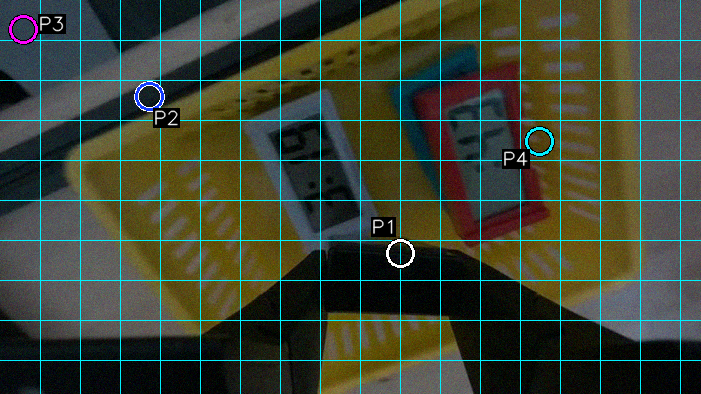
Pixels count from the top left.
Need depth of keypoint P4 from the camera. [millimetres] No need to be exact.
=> 136
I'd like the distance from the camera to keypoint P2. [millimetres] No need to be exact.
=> 132
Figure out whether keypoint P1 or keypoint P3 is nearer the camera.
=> keypoint P1
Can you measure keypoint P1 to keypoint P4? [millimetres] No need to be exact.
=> 85
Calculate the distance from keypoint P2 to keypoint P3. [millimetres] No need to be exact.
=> 45
